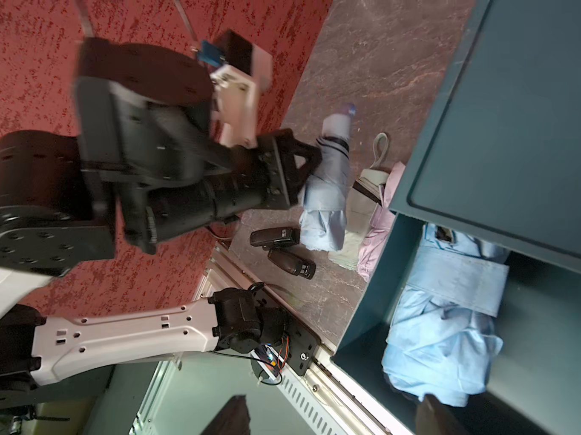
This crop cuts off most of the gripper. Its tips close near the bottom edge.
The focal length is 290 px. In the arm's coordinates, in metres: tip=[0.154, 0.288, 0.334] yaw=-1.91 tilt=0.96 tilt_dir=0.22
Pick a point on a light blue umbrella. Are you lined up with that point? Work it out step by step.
Light blue umbrella: at (325, 194)
Where the gripper would land if lowered vertically: (441, 381)
Offset right in the image ~ -0.122 m
Offset up in the image ~ 0.178 m
Image right, in the arm's axes = (cos(yaw), sin(yaw)) = (cos(-1.91), sin(-1.91)) = (-0.333, -0.943)
Image up, in the arm's axes = (-sin(yaw), cos(yaw)) = (0.943, -0.333)
Move = offset right * image right + offset up * image up = -0.122 * (-0.333, -0.943) + 0.178 * (0.943, -0.333) = (0.208, 0.056) m
New position = tip + move = (0.154, 0.288) + (0.208, 0.056) = (0.362, 0.344) m
Length of the move = sqrt(0.208**2 + 0.056**2) = 0.215 m
Lined up (within 0.02 m)? 0.215 >= 0.02, so no
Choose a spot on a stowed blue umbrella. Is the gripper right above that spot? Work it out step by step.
Stowed blue umbrella: at (442, 336)
Where the gripper would land if lowered vertically: (441, 381)
Offset right in the image ~ 0.005 m
Offset up in the image ~ 0.026 m
Image right, in the arm's axes = (cos(yaw), sin(yaw)) = (cos(-1.91), sin(-1.91)) = (-0.333, -0.943)
Image up, in the arm's axes = (-sin(yaw), cos(yaw)) = (0.943, -0.333)
Move = offset right * image right + offset up * image up = 0.005 * (-0.333, -0.943) + 0.026 * (0.943, -0.333) = (0.023, -0.013) m
New position = tip + move = (0.154, 0.288) + (0.023, -0.013) = (0.177, 0.275) m
Length of the move = sqrt(0.023**2 + (-0.013)**2) = 0.026 m
Lined up (within 0.02 m)? 0.026 >= 0.02, so no
